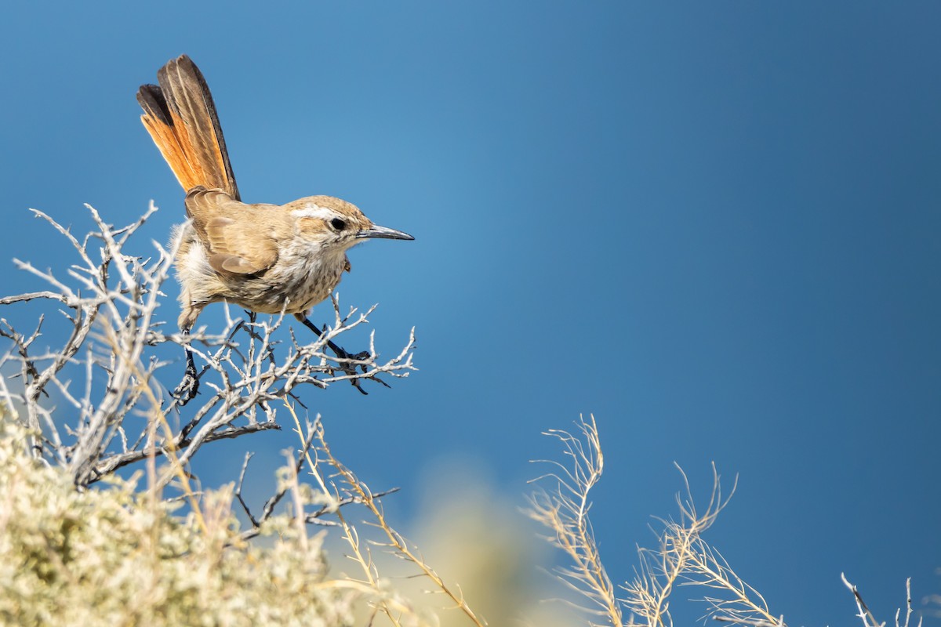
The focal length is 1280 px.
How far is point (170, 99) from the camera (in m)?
0.527
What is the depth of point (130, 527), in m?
0.289
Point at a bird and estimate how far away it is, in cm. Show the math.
Location: (236, 226)
Opposite edges: (151, 85), (363, 393)
Size in the image = √((363 − 151)² + (393 − 85)²) = 374 px
Physical size ≈ 14.5 cm
Depth = focal length × physical size / size in the image = 1280 × 14.5 / 374 = 49.6 cm
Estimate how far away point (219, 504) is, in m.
0.286
